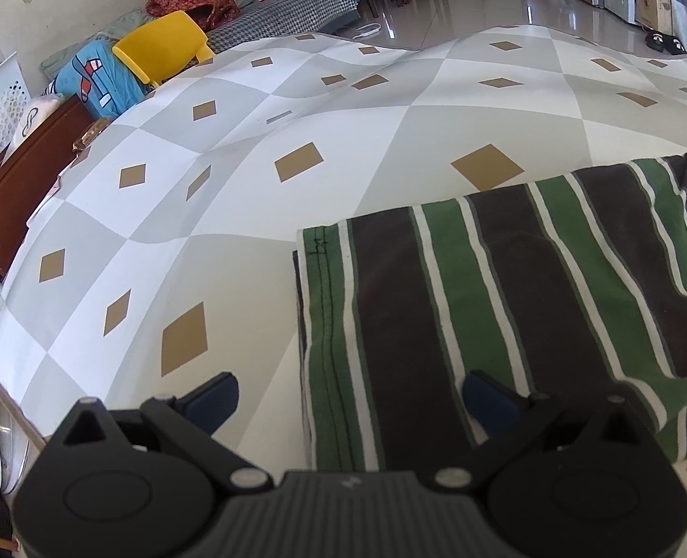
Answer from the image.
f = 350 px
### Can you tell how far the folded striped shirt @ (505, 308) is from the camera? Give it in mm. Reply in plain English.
The z-distance from the camera to the folded striped shirt @ (505, 308) is 158 mm.

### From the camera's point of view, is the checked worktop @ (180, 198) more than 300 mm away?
Yes.

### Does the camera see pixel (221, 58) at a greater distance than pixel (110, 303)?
Yes.

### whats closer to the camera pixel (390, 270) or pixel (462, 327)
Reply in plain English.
From the camera's viewpoint, the closer of pixel (390, 270) and pixel (462, 327) is pixel (462, 327).

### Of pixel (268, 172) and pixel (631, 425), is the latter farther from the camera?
No.

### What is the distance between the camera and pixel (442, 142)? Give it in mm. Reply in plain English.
The camera sees pixel (442, 142) at a depth of 267 mm.

